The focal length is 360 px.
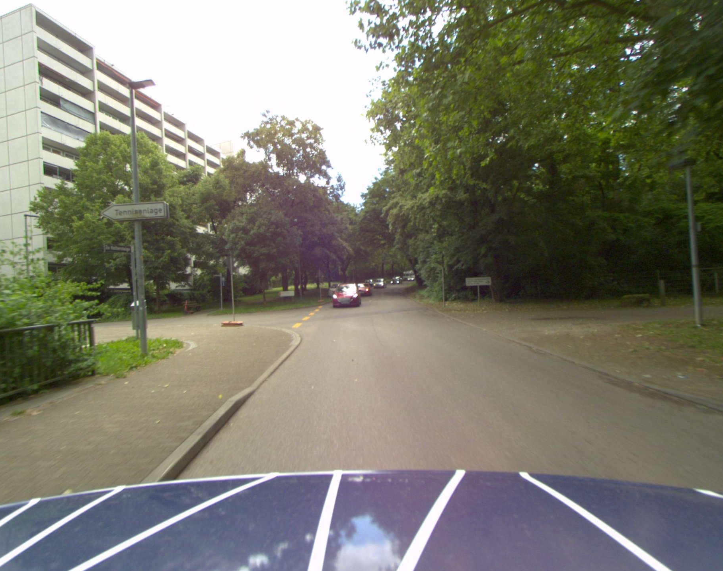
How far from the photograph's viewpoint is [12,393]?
4.62 meters

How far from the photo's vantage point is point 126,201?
2641 centimetres

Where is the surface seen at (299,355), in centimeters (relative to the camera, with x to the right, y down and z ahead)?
(-155, 171, 880)

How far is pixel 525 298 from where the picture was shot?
21162 millimetres

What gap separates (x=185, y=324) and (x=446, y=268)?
50.5 feet

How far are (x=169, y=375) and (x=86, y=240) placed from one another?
3276 cm

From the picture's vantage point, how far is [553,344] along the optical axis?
884 cm

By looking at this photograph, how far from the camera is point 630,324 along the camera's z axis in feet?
36.7

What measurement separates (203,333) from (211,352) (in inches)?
185

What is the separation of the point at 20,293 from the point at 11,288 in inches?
41.2

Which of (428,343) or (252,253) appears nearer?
(428,343)

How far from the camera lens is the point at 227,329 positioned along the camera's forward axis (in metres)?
14.5

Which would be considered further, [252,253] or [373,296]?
[373,296]

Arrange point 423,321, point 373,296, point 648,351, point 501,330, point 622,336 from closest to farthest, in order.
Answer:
point 648,351, point 622,336, point 501,330, point 423,321, point 373,296

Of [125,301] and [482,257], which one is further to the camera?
[125,301]

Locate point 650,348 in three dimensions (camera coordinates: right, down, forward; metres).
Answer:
(5.92, 1.31, 7.87)

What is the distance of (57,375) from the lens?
17.5 ft

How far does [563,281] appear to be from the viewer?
66.5 feet

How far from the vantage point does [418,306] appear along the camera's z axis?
73.7 ft

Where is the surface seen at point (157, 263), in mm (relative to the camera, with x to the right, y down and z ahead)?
(-14640, -1537, 24918)

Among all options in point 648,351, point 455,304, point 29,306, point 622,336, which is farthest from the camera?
point 455,304

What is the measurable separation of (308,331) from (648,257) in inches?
809

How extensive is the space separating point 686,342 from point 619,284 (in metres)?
13.0
